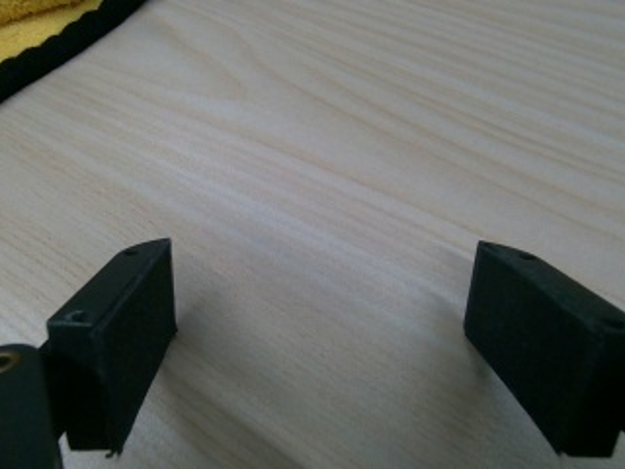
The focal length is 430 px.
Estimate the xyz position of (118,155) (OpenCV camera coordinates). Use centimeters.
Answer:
(-6.1, -2.5, 12.8)

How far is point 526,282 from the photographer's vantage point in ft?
0.248

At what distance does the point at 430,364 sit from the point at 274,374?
0.122 feet

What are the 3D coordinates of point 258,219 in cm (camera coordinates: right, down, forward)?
(-1.5, -0.4, 12.0)

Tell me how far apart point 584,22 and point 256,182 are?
0.148 m

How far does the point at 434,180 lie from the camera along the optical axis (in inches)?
5.14

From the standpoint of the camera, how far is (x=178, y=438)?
0.298 ft

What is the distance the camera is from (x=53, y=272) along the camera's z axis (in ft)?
0.352

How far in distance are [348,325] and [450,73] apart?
10.2cm

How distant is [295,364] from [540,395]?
50 millimetres

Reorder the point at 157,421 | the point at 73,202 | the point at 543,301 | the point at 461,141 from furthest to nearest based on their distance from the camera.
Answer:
1. the point at 461,141
2. the point at 73,202
3. the point at 157,421
4. the point at 543,301

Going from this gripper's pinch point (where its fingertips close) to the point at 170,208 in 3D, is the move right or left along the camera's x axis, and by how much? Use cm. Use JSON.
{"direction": "left", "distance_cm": 4.1}

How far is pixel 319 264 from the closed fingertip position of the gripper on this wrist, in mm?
3

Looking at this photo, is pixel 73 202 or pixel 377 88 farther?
pixel 377 88

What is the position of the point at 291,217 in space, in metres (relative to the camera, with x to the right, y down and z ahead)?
(-0.006, -0.005, 0.121)

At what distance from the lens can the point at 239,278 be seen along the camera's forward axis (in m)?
0.111

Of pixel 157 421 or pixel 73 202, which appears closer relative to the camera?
pixel 157 421

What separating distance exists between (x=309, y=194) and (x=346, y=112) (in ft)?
0.118

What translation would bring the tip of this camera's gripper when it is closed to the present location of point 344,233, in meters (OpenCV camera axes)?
(0.009, -0.007, 0.007)

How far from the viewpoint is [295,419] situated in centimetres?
9.5

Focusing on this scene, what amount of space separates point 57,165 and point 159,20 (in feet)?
0.247

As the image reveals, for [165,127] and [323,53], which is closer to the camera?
[165,127]

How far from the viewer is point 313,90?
0.147 m

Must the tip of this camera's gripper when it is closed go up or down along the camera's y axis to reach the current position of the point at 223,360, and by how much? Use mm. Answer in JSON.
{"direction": "down", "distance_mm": 24}

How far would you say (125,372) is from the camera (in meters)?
0.060

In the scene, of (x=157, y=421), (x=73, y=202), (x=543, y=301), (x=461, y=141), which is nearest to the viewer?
(x=543, y=301)

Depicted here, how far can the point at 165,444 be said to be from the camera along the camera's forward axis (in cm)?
9.0
